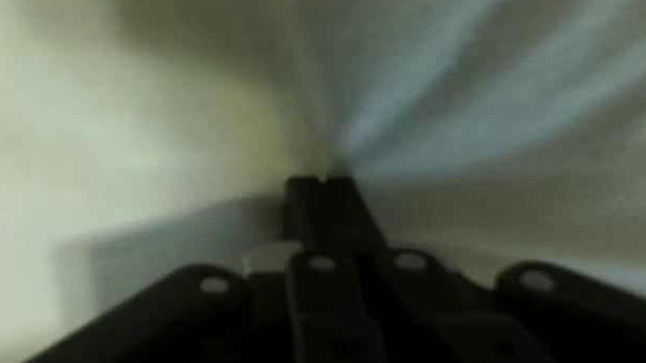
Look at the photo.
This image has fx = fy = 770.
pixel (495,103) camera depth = 17 cm
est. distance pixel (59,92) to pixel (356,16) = 6 cm
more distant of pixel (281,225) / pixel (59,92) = pixel (281,225)
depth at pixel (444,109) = 17 cm
